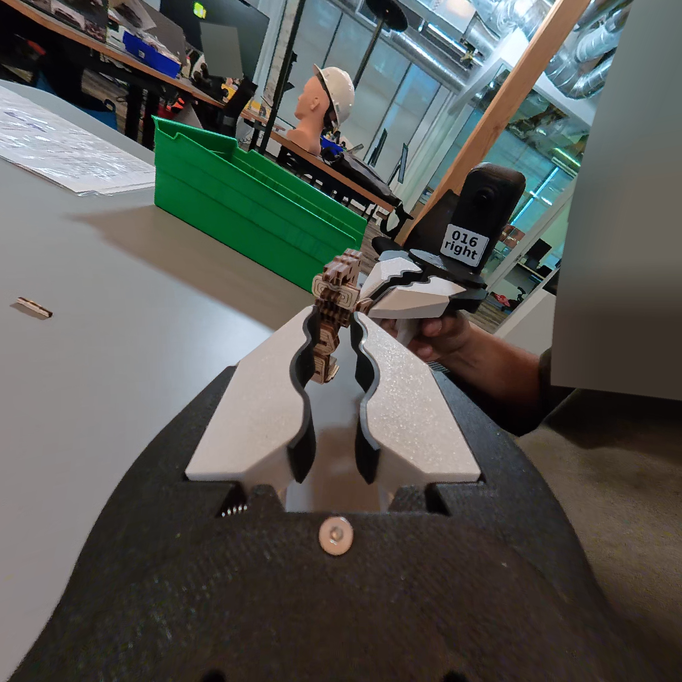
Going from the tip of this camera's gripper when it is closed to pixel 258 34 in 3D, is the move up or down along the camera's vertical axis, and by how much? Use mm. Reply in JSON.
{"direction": "up", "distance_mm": 4622}

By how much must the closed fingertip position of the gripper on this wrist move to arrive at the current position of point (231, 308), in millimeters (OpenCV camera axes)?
(-116, -20, 150)

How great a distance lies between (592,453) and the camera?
19.1 cm

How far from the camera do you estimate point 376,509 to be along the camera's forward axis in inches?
8.11

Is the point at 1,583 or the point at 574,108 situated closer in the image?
the point at 1,583

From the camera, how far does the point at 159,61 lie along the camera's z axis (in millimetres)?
2034

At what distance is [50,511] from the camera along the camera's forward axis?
126 millimetres

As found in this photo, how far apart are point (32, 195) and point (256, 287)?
0.227m

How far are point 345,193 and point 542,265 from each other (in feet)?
13.515

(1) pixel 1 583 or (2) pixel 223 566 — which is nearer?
(2) pixel 223 566

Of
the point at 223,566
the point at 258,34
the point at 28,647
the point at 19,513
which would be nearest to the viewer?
the point at 223,566

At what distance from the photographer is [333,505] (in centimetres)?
19.2

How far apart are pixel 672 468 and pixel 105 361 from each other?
0.341m

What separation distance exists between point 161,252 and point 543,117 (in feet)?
19.425

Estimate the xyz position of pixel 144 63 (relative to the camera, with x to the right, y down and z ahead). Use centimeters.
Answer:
(-129.1, -182.3, 188.2)

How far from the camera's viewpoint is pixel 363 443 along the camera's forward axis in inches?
2.98

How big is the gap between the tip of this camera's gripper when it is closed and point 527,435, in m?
0.212

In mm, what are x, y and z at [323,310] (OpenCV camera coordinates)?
(-9, -15, 145)

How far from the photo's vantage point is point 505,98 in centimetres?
213.7

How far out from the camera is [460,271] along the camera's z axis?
0.256 meters

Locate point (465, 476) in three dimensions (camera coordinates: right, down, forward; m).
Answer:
(0.028, 0.030, 0.064)

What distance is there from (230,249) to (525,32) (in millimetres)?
4145

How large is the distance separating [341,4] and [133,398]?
7280 mm

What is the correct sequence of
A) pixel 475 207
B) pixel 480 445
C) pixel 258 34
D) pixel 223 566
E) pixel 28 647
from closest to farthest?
pixel 223 566 → pixel 480 445 → pixel 28 647 → pixel 475 207 → pixel 258 34

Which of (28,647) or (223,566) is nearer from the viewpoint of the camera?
(223,566)

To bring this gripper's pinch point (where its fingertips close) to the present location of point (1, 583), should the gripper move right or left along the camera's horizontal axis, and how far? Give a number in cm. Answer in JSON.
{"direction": "left", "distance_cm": 12.6}

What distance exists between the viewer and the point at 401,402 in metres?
0.082
